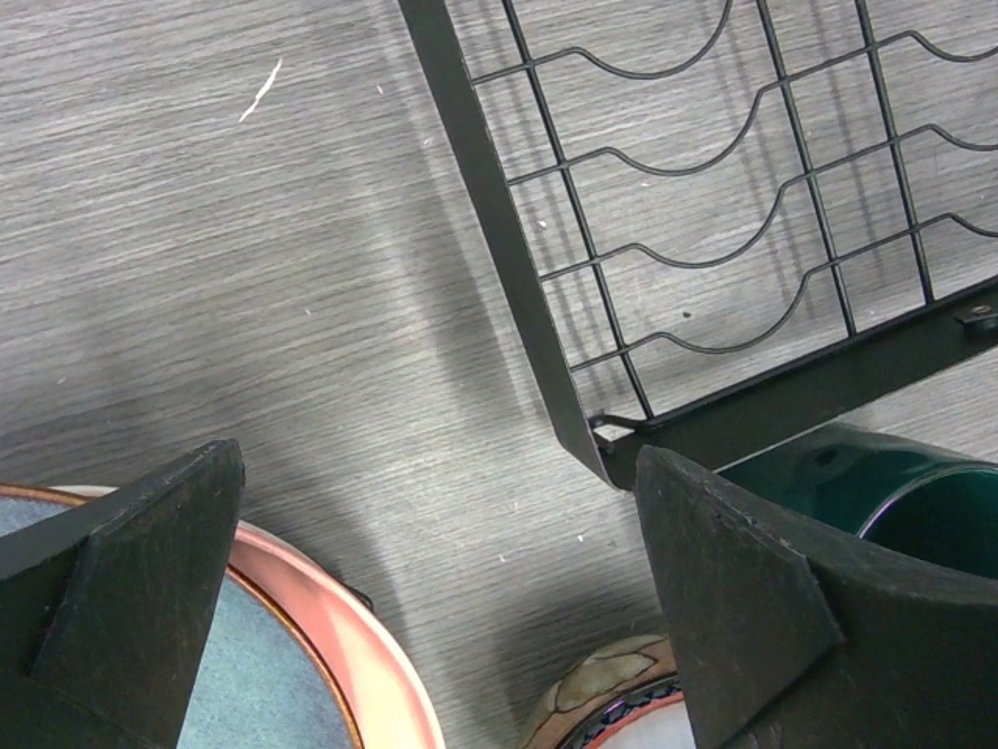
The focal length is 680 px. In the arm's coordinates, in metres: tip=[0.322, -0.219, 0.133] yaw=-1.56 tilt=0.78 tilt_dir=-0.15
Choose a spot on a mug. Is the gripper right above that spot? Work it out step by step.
Mug: pixel (933, 503)
Where the gripper would land: (392, 393)
Gap right in the picture ≈ 0.209 m
Gap up in the picture ≈ -0.042 m
Picture right, in the arm's axes = (cos(yaw), sin(yaw)) = (cos(-1.56), sin(-1.56)) = (0.011, -1.000)
Picture up, in the arm's axes = (-sin(yaw), cos(yaw)) = (1.000, 0.011)
Move = gap right × picture right + gap up × picture up = 0.209 × (0.011, -1.000) + (-0.042) × (1.000, 0.011) = (-0.040, -0.209) m
Goal = tip + move = (0.322, -0.219) + (-0.040, -0.209) = (0.282, -0.428) m
Distance to move = √((-0.040)² + (-0.209)²) = 0.213 m
Lined up (within 0.02 m)? 0.213 ≥ 0.02, so no
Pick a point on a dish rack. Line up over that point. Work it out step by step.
Dish rack: pixel (777, 397)
Where the gripper would land: (392, 393)
Gap right in the picture ≈ 0.138 m
Gap up in the picture ≈ 0.002 m
Picture right, in the arm's axes = (cos(yaw), sin(yaw)) = (cos(-1.56), sin(-1.56)) = (0.011, -1.000)
Picture up, in the arm's axes = (-sin(yaw), cos(yaw)) = (1.000, 0.011)
Move = gap right × picture right + gap up × picture up = 0.138 × (0.011, -1.000) + 0.002 × (1.000, 0.011) = (0.004, -0.138) m
Goal = tip + move = (0.322, -0.219) + (0.004, -0.138) = (0.326, -0.357) m
Distance to move = √(0.004² + (-0.138)²) = 0.138 m
Lined up before moving (within 0.02 m)? 0.138 ≥ 0.02, so no
